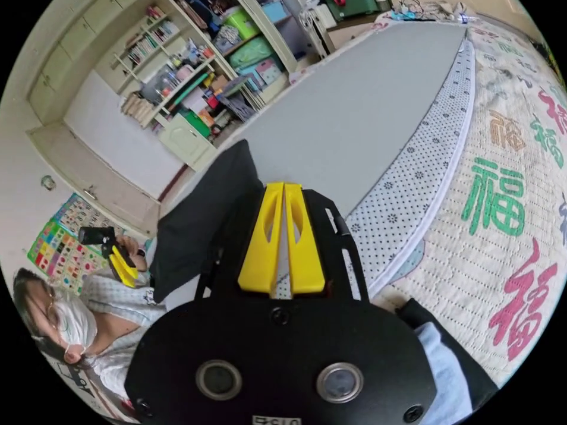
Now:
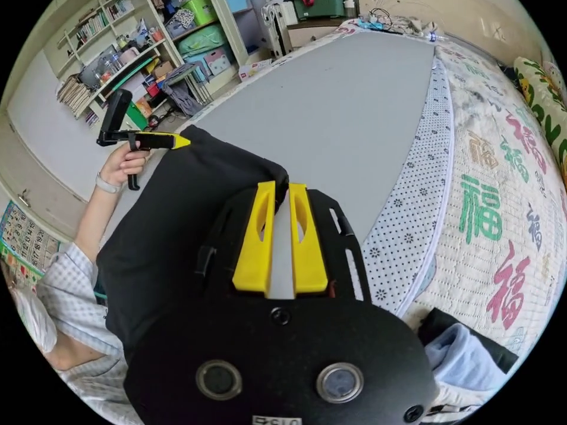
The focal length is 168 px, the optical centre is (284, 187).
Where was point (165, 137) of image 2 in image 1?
moved
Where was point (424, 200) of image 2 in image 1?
[418, 182]
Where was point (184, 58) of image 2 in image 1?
[237, 71]
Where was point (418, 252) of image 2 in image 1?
[401, 233]
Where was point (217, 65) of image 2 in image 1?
[269, 74]
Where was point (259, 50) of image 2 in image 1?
[307, 56]
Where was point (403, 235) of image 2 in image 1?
[386, 215]
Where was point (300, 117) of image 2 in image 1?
[320, 118]
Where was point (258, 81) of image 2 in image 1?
[297, 87]
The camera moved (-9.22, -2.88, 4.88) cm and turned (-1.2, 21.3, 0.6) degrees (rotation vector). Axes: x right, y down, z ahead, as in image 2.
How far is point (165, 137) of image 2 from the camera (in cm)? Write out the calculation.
Same point in image 1: it moved, so can't triangulate
Estimated depth ≈ 33.4 cm
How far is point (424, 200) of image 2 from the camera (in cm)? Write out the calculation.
Same point in image 1: (418, 182)
Lens distortion: too large to triangulate
Estimated depth ≈ 18.1 cm
